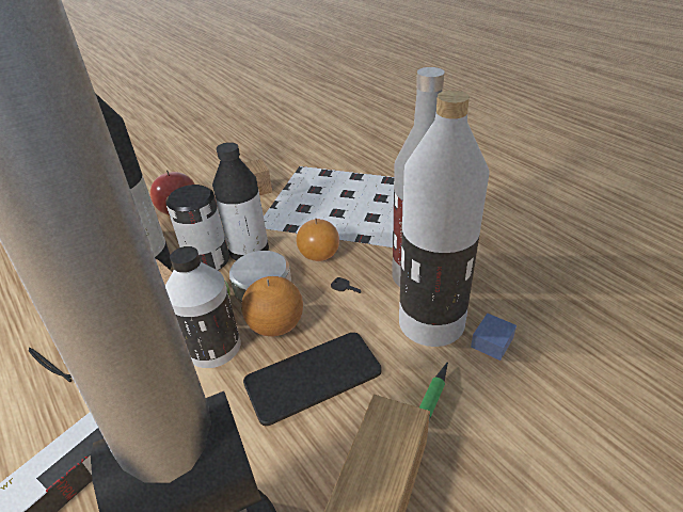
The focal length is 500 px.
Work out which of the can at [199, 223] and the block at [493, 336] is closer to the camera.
block

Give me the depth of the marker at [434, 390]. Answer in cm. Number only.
56.9

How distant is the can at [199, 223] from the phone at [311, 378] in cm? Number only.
27.2

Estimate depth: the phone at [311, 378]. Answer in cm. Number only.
60.2

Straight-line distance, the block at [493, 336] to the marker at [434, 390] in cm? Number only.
10.8

